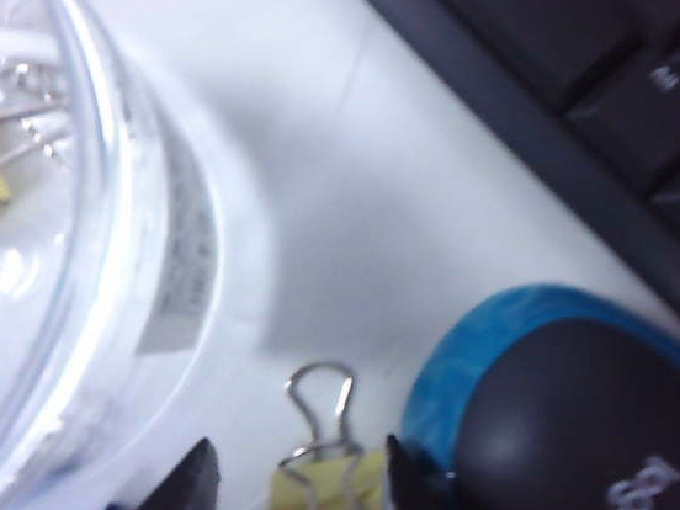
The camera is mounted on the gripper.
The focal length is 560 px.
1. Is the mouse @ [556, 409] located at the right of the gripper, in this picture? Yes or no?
yes
